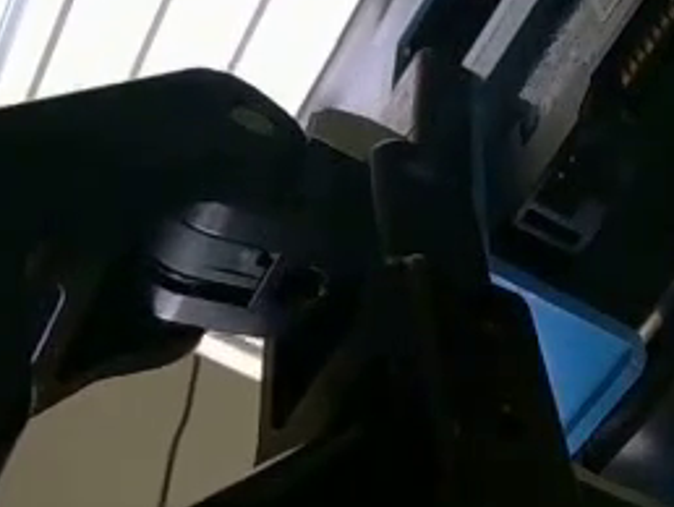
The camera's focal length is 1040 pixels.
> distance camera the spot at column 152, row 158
Around 10.0 centimeters
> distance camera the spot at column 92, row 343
Around 9.8 centimeters
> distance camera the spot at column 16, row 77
Around 52.7 centimeters
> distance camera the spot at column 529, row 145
Around 12.9 centimeters
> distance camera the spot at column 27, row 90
Around 53.0 centimeters
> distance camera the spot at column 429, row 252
Around 10.0 centimeters
